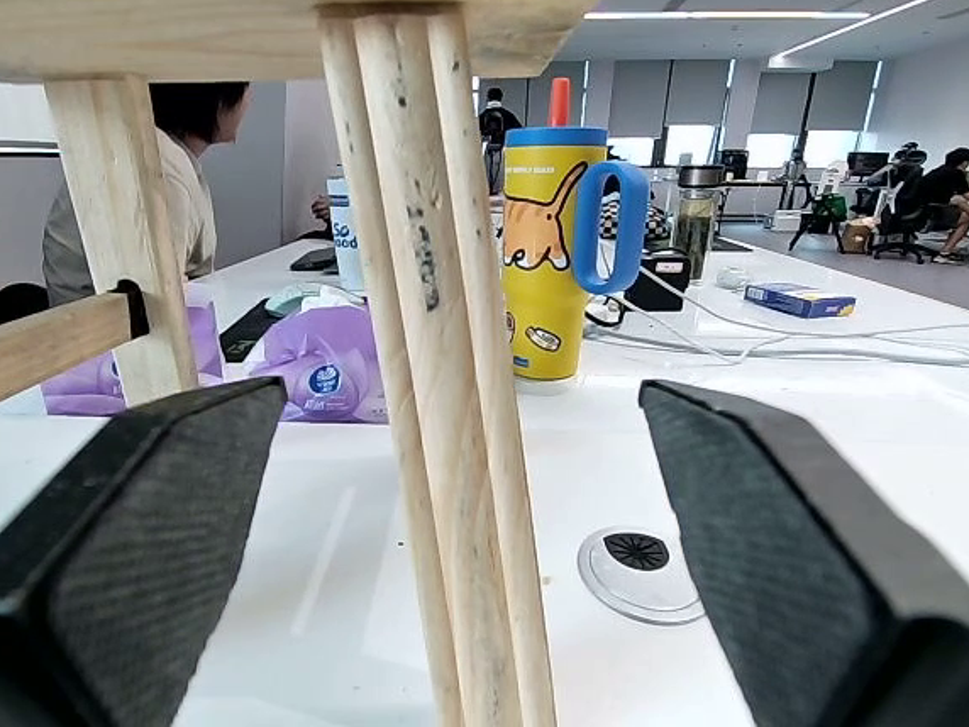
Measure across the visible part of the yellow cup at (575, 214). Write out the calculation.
Physical span ≈ 21.0 cm
Opposite edges: (572, 376), (577, 127)
Span in pixels = √((577 − 572)² + (376 − 127)²) = 249 px
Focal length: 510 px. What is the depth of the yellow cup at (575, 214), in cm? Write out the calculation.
Distance from the camera = focal length × physical span / span in pixels = 510 × 21.0 / 249 = 43.0 cm
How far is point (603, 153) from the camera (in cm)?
41.2
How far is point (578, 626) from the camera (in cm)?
20.7
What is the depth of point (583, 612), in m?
0.21
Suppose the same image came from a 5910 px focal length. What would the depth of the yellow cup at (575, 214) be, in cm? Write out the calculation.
Distance from the camera = focal length × physical span / span in pixels = 5910 × 21.0 / 249 = 498.4 cm
